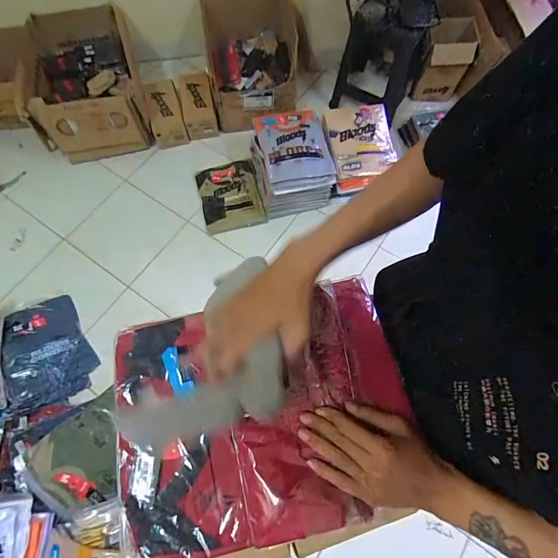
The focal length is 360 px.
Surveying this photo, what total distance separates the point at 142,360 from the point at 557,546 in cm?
49.1

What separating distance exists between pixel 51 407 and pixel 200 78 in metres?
1.65

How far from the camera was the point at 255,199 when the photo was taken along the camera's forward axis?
5.415 feet

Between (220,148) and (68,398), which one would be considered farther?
(220,148)

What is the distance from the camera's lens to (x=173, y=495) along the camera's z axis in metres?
0.42

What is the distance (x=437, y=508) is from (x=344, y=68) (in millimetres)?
1747

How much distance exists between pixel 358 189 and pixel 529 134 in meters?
1.23

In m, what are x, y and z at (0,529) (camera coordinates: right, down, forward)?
(-0.813, 0.731, 1.046)

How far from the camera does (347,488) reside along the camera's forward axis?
38.5 cm

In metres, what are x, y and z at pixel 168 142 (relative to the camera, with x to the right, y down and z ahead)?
(-0.536, -0.666, 1.742)

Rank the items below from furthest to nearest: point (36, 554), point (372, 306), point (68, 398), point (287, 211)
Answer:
point (287, 211) > point (68, 398) > point (36, 554) > point (372, 306)

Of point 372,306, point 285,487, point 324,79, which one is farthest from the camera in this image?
point 324,79

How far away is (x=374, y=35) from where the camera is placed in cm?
152.3

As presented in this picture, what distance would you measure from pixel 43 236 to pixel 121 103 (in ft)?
2.36

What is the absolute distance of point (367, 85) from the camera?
1919 millimetres

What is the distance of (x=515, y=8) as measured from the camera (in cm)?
171.7

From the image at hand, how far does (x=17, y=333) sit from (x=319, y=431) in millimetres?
1437

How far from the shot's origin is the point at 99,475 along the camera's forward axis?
1216 millimetres

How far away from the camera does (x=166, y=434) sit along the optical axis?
1.466ft

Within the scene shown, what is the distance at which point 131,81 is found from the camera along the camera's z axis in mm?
1785

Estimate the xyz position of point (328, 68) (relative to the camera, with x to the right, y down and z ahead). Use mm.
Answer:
(262, -1104, 1879)

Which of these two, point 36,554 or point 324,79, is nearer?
point 36,554

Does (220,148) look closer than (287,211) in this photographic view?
No
